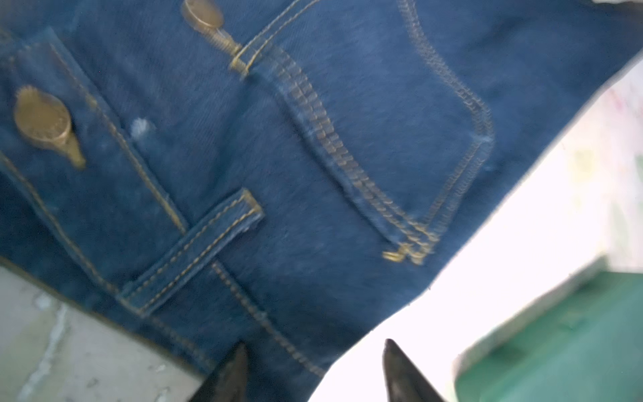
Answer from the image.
Could you estimate how far the spot at (53, 274) is from the camera (millimetres)? Use a full sentence.
Answer:
The scene depth at the spot at (53, 274) is 93mm.
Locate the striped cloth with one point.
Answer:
No striped cloth in view, so I can't say.
Which of the spot at (544, 194) and the blue cloth at (313, 156) is the camera farther from? Use a full sentence.
Answer:
Between the spot at (544, 194) and the blue cloth at (313, 156), the one lying at greater depth is the spot at (544, 194).
